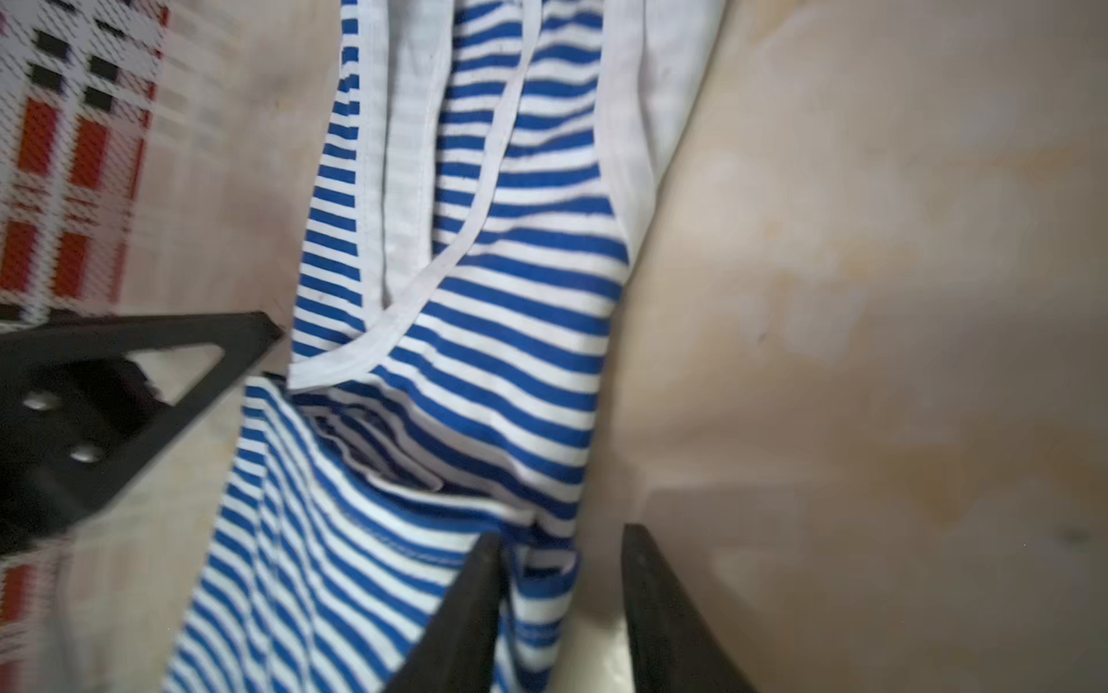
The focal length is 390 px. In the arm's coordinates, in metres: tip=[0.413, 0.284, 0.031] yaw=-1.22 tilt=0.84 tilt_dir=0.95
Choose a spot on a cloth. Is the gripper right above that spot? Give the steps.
Cloth: pixel (509, 114)
Where the gripper would land: (556, 560)
Offset right in the picture ≈ -0.015 m
Offset up in the picture ≈ 0.121 m
Picture right, in the arm's axes = (cos(yaw), sin(yaw)) = (cos(-1.22), sin(-1.22)) = (0.344, -0.939)
Picture up, in the arm's axes = (-sin(yaw), cos(yaw)) = (0.939, 0.344)
Move = offset right · picture right + offset up · picture up = -0.015 · (0.344, -0.939) + 0.121 · (0.939, 0.344) = (0.108, 0.056) m
Target = tip + move = (0.413, 0.284) + (0.108, 0.056) = (0.521, 0.340) m
Distance to move = √(0.108² + 0.056²) = 0.122 m
Lined up (within 0.02 m)? 0.122 ≥ 0.02, so no
